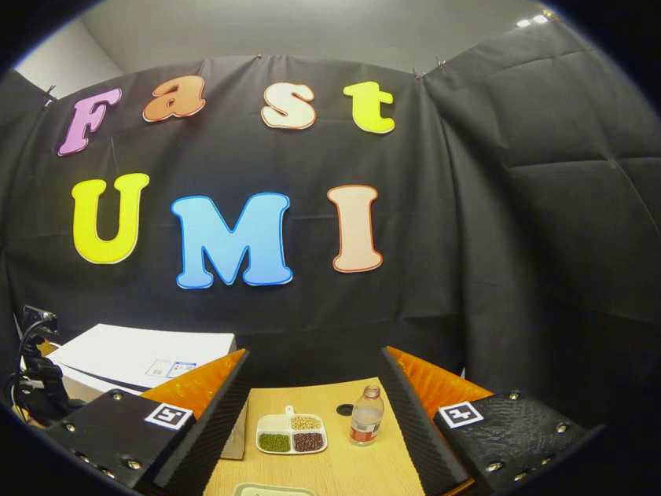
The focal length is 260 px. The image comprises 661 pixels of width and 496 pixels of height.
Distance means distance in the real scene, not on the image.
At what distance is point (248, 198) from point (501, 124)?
79.2cm

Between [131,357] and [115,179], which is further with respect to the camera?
[115,179]

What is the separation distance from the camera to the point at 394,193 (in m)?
0.79

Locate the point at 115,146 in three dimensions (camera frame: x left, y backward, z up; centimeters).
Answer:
(69.5, -51.9, 38.0)

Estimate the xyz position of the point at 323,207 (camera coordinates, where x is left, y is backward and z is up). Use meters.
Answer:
(0.020, -0.739, 0.138)

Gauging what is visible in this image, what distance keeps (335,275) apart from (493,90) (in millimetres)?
857

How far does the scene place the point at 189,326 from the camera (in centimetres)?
63.1

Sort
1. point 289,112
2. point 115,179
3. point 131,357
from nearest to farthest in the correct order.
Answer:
point 131,357
point 115,179
point 289,112

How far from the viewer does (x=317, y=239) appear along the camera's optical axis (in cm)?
73.5

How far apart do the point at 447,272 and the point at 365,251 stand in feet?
0.94

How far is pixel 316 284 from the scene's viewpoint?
0.73 metres

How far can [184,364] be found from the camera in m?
0.36

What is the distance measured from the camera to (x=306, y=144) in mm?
728

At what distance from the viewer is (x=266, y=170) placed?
69.7cm

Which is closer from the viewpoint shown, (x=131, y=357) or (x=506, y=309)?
(x=131, y=357)

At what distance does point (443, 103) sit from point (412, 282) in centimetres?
76.0

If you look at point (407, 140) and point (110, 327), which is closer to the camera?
point (110, 327)

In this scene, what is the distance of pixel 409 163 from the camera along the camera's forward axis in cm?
79.3

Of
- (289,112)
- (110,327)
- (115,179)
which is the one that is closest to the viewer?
(110,327)

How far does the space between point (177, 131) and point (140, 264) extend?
0.48 meters

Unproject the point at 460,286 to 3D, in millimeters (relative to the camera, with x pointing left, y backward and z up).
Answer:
(-426, -733, -142)

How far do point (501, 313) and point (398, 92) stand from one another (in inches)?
38.26

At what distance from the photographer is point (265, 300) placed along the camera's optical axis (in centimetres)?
69.5
